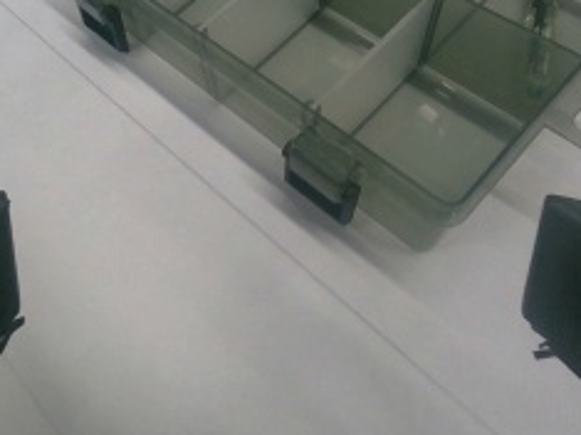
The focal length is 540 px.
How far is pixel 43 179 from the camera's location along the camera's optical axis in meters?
0.20

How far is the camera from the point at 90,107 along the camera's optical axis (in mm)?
211

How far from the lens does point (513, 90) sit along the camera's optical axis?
19.0 cm

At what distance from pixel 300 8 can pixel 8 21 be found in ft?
0.45

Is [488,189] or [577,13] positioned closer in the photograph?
[488,189]

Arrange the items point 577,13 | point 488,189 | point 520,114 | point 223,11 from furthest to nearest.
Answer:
point 577,13, point 520,114, point 223,11, point 488,189

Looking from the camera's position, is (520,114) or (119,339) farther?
(520,114)

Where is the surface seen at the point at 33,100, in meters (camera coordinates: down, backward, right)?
(-0.050, -0.214, -0.109)

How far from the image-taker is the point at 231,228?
190mm

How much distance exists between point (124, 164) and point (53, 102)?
0.05 meters

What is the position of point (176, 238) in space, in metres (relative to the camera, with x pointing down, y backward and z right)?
(0.007, -0.189, -0.041)

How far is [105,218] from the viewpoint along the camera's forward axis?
192mm

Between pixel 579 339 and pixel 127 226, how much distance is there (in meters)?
0.14

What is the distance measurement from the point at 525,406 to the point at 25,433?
0.496 ft

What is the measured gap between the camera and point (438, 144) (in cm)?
19.9

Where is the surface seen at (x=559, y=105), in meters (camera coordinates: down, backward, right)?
(-0.033, -0.164, 0.076)

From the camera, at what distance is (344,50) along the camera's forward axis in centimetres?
21.7

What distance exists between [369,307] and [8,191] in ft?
0.46

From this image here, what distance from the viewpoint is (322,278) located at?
0.599ft

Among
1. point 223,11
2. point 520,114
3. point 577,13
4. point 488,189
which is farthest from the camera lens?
point 577,13

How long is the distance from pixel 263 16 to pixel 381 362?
0.12m

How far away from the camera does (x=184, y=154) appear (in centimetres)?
20.2
